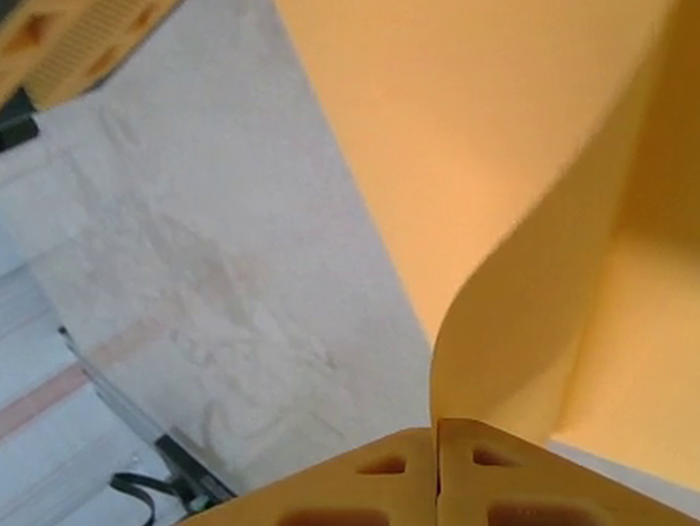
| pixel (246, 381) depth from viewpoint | 30.6 centimeters |
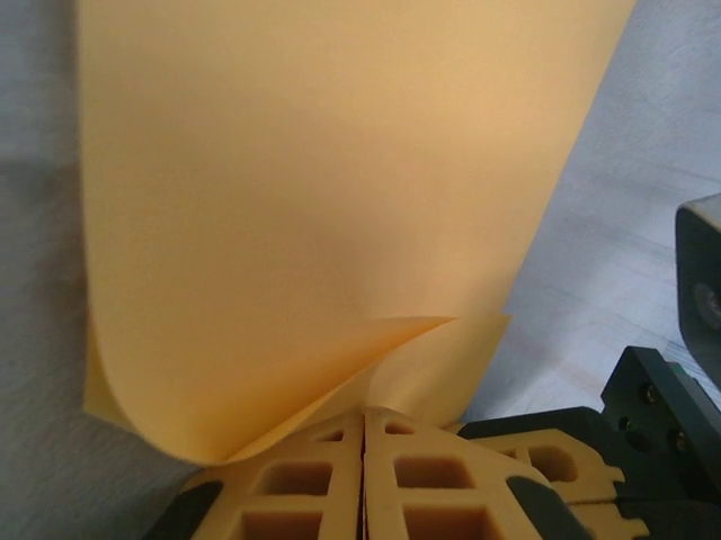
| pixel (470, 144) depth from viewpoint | 7.9 centimeters |
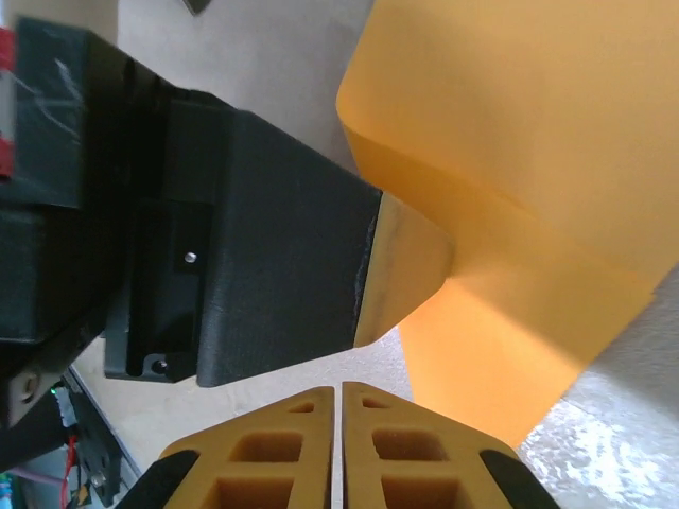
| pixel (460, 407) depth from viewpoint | 12.6 centimeters |
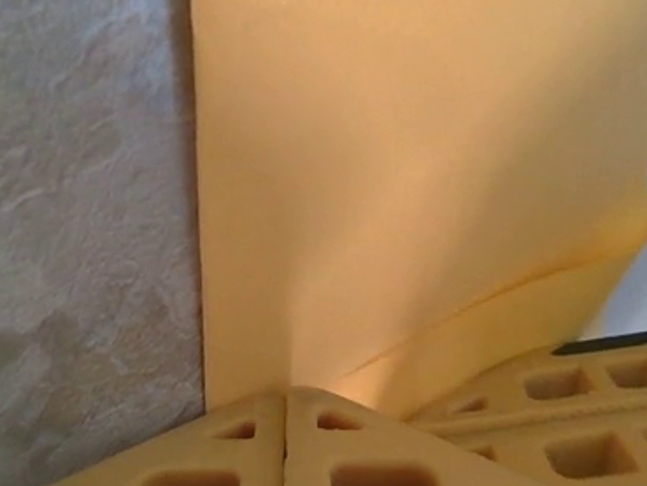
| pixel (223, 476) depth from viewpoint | 7.3 centimeters |
